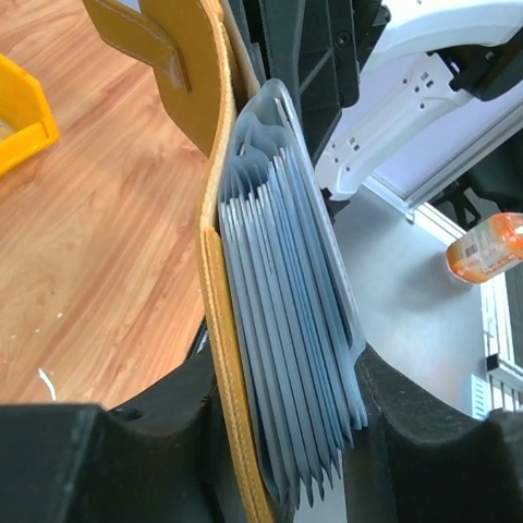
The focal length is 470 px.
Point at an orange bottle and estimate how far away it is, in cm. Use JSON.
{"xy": [495, 245], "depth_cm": 85.9}
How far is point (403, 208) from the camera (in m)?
0.951
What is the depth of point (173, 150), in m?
0.678
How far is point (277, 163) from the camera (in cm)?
8.6
